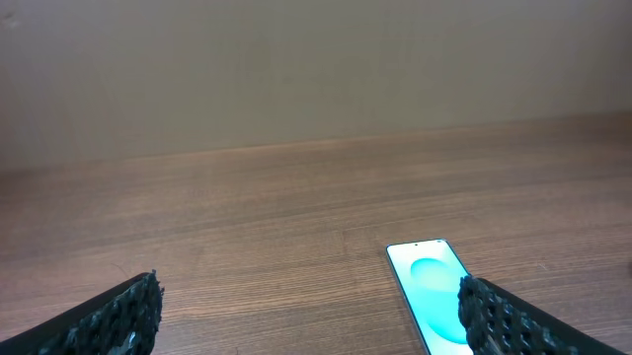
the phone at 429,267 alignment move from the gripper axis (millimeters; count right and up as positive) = (112, -146)
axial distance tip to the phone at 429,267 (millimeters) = 175
